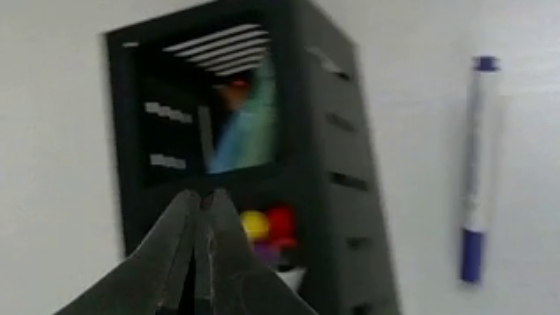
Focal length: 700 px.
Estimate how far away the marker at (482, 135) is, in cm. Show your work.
Real span ≈ 12.9 cm
Edges: (473, 282), (487, 57)
Span in pixels = √((487 - 473)² + (282 - 57)²) = 225 px
Distance = focal length × real span / span in pixels = 700 × 12.9 / 225 = 40.1 cm
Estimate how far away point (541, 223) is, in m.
0.38
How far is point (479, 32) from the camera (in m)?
0.41
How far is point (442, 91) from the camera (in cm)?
41.7
